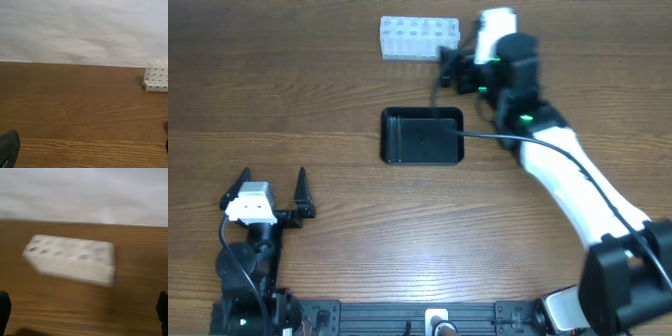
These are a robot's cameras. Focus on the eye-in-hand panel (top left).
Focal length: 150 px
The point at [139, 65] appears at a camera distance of 0.622 metres.
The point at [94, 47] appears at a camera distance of 0.602 metres.
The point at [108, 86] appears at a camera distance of 0.490 metres.
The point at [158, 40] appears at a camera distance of 0.564 metres.
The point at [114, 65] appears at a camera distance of 0.631 metres.
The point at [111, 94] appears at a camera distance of 0.447 metres.
